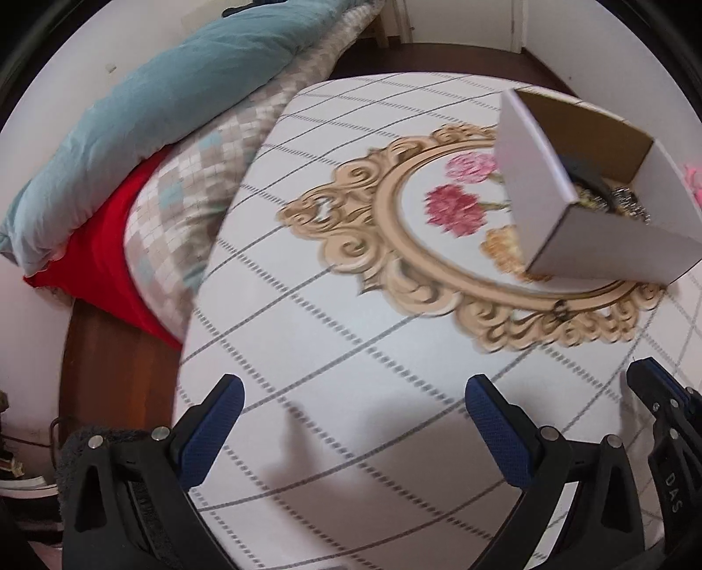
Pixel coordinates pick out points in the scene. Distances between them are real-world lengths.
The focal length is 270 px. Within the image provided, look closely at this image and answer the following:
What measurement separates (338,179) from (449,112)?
14.9 centimetres

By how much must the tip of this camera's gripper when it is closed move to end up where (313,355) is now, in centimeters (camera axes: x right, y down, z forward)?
(-2.4, 0.0, 2.7)

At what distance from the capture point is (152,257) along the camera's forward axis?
0.718 feet

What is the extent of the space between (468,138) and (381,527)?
30.3 centimetres

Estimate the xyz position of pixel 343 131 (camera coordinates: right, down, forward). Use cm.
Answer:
(-0.9, -16.7, 23.4)

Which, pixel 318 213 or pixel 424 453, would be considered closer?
pixel 424 453

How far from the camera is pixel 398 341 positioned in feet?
0.494

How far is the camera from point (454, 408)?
13.0cm

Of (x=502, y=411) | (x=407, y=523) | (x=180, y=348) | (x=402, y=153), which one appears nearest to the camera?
(x=502, y=411)

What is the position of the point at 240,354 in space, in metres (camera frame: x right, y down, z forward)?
(-0.076, 0.038, 0.168)

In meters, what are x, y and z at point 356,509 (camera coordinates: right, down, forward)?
(0.002, 0.120, 0.118)

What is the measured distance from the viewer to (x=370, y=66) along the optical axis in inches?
41.48

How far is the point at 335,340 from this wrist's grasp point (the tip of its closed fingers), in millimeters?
31

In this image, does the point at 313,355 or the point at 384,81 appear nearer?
the point at 313,355

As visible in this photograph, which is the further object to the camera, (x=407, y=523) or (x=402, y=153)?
(x=402, y=153)

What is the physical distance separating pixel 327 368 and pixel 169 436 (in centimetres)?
10.2

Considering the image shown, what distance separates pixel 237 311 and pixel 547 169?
211mm

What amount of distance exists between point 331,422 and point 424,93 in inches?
13.38

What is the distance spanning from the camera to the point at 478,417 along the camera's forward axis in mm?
93

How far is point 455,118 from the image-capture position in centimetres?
21.3

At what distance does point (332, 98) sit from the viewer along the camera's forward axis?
10.61 inches

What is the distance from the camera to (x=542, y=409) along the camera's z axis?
0.381 feet

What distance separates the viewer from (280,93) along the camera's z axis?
12.72 inches

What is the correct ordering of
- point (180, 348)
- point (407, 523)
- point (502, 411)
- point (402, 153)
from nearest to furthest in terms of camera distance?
point (502, 411) → point (407, 523) → point (402, 153) → point (180, 348)

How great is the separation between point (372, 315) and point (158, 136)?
0.324 m

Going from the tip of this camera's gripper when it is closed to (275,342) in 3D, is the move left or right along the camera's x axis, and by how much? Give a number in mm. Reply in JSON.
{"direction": "left", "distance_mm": 50}

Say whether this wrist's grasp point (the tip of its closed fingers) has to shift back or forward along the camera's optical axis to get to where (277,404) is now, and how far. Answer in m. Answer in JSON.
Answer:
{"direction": "forward", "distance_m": 0.021}
